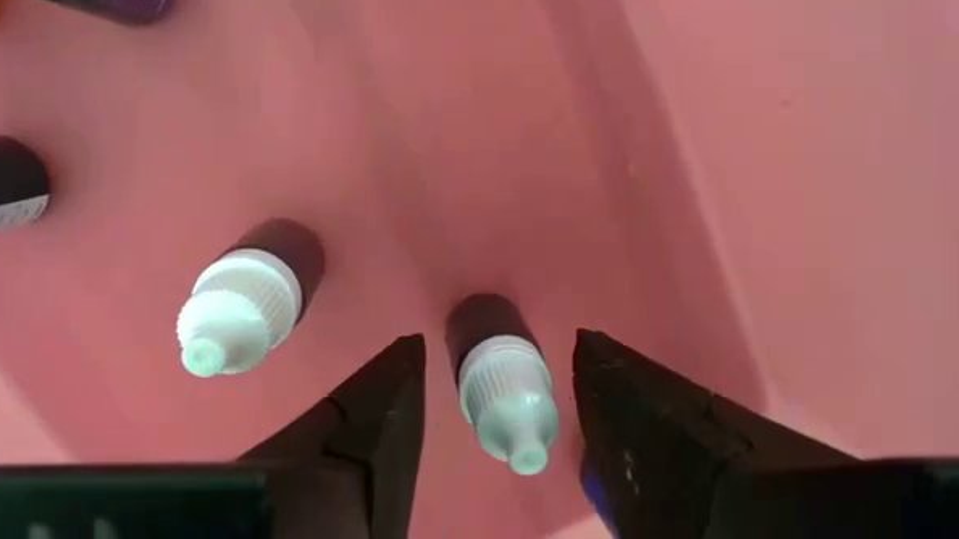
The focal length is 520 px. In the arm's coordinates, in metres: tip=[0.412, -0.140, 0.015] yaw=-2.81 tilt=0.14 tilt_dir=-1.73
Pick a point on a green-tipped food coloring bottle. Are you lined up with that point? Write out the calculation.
Green-tipped food coloring bottle: pixel (502, 394)
Where the gripper would land: (495, 344)
Gap right in the image ≈ -0.003 m
Gap up in the image ≈ 0.002 m
Image right, in the arm's axes = (cos(yaw), sin(yaw)) = (cos(-2.81), sin(-2.81)) = (-0.946, -0.326)
Image up, in the arm's axes = (-sin(yaw), cos(yaw)) = (0.326, -0.946)
Move = gap right × image right + gap up × image up = -0.003 × (-0.946, -0.326) + 0.002 × (0.326, -0.946) = (0.003, -0.001) m
Goal = tip + move = (0.412, -0.140) + (0.003, -0.001) = (0.415, -0.141) m
Distance to move = √(0.003² + (-0.001)²) = 0.003 m
Lined up (within 0.02 m)? 0.003 < 0.02, so yes
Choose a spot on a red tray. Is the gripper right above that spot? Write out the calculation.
Red tray: pixel (766, 150)
Where the gripper would land: (495, 344)
Gap right in the image ≈ 0.064 m
Gap up in the image ≈ 0.039 m
Image right, in the arm's axes = (cos(yaw), sin(yaw)) = (cos(-2.81), sin(-2.81)) = (-0.946, -0.326)
Image up, in the arm's axes = (-sin(yaw), cos(yaw)) = (0.326, -0.946)
Move = gap right × image right + gap up × image up = 0.064 × (-0.946, -0.326) + 0.039 × (0.326, -0.946) = (-0.048, -0.058) m
Goal = tip + move = (0.412, -0.140) + (-0.048, -0.058) = (0.364, -0.198) m
Distance to move = √((-0.048)² + (-0.058)²) = 0.075 m
Lined up (within 0.02 m)? 0.075 ≥ 0.02, so no
